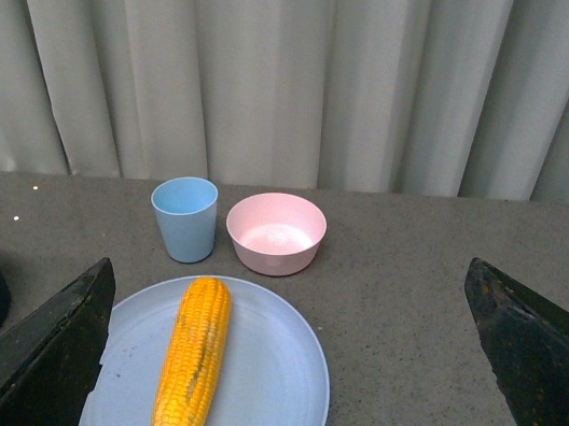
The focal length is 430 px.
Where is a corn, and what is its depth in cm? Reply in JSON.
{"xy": [192, 367], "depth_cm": 34.2}
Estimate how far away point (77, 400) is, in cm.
8.3
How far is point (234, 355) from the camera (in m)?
0.402
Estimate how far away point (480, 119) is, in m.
0.617
